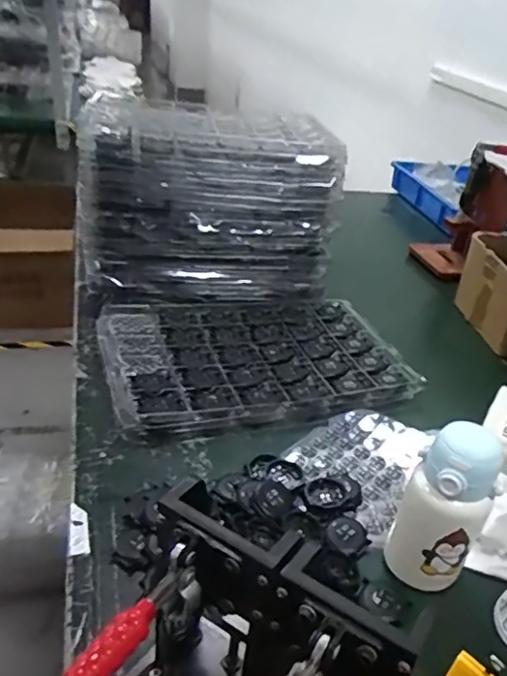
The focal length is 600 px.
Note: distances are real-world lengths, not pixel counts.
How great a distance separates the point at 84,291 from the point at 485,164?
86.7 cm

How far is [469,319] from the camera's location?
1146mm

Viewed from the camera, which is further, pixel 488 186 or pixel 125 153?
pixel 488 186

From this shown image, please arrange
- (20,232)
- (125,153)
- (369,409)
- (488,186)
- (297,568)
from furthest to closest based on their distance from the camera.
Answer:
(20,232)
(488,186)
(125,153)
(369,409)
(297,568)

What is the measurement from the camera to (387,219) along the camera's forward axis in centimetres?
185.8

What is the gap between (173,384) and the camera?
85.4 centimetres

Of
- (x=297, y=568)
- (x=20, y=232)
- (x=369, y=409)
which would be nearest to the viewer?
(x=297, y=568)

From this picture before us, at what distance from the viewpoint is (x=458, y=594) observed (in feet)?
1.961

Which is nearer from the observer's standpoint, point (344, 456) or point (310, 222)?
point (344, 456)

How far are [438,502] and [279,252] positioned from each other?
0.684 m

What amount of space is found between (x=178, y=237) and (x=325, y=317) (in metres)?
0.296

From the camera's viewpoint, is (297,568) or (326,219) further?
(326,219)

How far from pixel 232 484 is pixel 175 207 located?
0.567 meters

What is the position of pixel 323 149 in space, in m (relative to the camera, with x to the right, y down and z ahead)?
(0.127, -0.329, 1.104)

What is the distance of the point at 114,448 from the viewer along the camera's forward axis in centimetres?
76.1

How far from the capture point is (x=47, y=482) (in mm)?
1473

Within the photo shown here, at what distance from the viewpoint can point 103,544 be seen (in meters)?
0.630

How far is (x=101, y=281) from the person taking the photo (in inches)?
44.43

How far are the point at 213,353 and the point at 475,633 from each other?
1.794 ft

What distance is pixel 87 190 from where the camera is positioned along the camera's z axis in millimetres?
1093

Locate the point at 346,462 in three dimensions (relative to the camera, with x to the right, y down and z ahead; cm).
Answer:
(12.1, 16.1, 76.2)

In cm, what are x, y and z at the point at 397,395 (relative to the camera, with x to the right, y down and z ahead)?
(21.2, 8.5, 87.5)

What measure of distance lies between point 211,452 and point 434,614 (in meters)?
0.333
